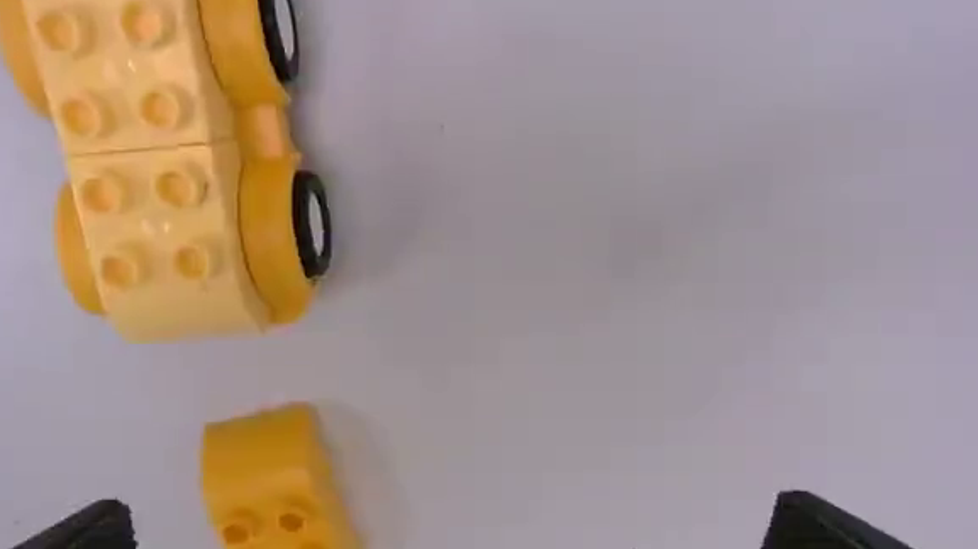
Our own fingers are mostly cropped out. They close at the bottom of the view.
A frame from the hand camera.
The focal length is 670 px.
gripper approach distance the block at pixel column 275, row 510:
67 millimeters
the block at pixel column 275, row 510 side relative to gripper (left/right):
Left
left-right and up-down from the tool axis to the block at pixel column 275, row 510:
Left 49 millimeters and down 61 millimeters
